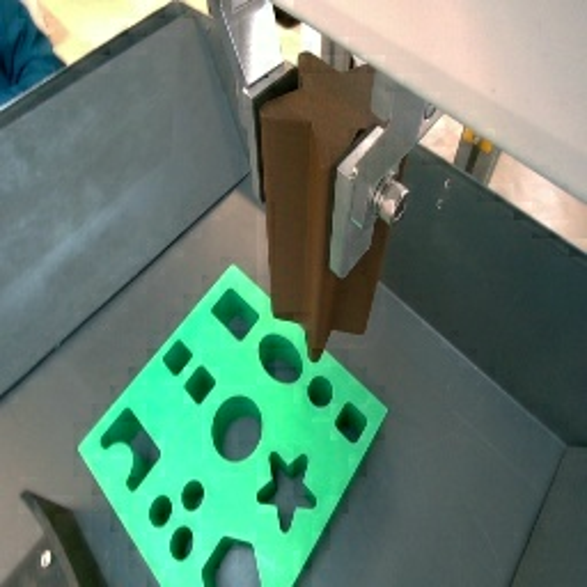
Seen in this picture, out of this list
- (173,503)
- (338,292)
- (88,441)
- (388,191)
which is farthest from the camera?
(88,441)

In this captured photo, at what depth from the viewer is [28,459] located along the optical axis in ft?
1.366

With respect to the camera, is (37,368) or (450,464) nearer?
(450,464)

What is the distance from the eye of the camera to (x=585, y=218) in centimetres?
51.8

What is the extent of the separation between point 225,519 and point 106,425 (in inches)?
5.98

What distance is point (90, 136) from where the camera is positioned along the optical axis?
48.6 centimetres

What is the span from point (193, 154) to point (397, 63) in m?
0.521

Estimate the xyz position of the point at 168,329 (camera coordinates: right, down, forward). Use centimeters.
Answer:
(-16.0, 3.6, 48.2)

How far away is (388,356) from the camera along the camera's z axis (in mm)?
448

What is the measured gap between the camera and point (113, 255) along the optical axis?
19.88 inches

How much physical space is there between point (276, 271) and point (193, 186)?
0.430 meters

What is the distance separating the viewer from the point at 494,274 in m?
0.364

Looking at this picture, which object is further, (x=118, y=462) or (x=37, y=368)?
(x=37, y=368)

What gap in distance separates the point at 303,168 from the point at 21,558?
1.459 feet

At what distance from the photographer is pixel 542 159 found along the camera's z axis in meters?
0.064

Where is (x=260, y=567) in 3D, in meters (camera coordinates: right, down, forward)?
(-0.024, 0.183, 0.315)

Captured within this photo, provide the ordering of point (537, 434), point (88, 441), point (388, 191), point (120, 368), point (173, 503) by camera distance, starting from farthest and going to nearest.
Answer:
point (120, 368) > point (537, 434) > point (88, 441) > point (173, 503) > point (388, 191)

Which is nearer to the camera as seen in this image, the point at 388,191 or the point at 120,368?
the point at 388,191

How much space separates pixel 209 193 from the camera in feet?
1.864

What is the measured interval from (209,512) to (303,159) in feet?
0.960

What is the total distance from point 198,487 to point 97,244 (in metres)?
0.297

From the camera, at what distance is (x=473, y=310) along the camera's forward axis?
0.403 m

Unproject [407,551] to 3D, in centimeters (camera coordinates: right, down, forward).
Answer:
(12.1, 19.5, 35.7)
